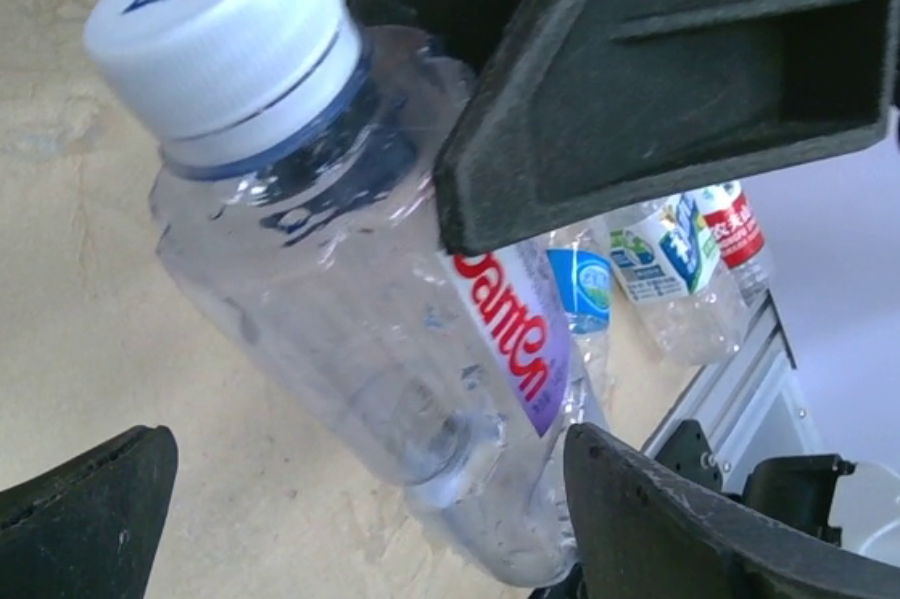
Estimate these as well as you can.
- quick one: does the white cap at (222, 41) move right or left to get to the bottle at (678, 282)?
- Right.
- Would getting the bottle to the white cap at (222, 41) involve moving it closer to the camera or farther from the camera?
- Closer.
